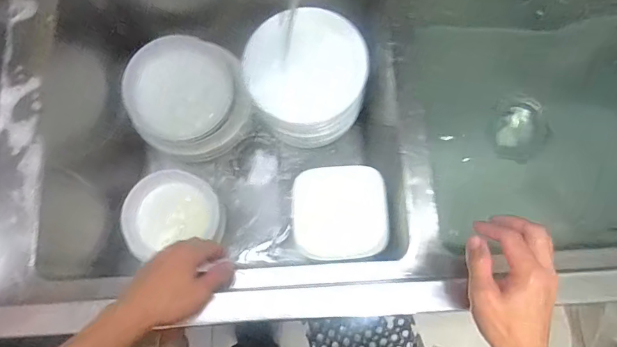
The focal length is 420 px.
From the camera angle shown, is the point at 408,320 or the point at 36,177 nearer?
the point at 36,177

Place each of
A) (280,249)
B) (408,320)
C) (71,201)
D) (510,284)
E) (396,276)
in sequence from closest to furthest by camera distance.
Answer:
(510,284), (396,276), (71,201), (280,249), (408,320)

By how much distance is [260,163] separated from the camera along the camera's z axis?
36.81 inches

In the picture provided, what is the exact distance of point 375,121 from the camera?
2.873 feet

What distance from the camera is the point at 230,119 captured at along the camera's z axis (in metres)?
0.857

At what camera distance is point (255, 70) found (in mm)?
777

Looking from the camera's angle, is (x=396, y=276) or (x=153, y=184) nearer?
(x=396, y=276)

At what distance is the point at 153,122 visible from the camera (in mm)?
867

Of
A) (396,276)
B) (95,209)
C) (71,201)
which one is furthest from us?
(95,209)

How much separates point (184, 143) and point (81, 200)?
256mm

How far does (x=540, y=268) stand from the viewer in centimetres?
40.0

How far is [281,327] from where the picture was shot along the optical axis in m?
1.244

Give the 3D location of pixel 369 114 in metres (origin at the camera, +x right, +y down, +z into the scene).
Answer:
(0.127, -0.123, 0.877)

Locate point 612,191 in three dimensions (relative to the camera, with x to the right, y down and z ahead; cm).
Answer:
(56.2, 3.4, 77.8)

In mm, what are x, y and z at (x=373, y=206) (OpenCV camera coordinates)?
(105, 53, 677)

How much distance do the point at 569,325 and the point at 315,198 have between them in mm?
897

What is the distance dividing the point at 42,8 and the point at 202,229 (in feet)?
1.468

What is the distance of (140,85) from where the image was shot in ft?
2.756

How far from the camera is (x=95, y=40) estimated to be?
2.514 ft

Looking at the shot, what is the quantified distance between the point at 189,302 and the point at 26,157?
32.9 cm

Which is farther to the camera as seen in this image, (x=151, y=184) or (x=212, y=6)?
(x=212, y=6)

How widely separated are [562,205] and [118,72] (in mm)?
932

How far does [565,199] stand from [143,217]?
2.750 feet
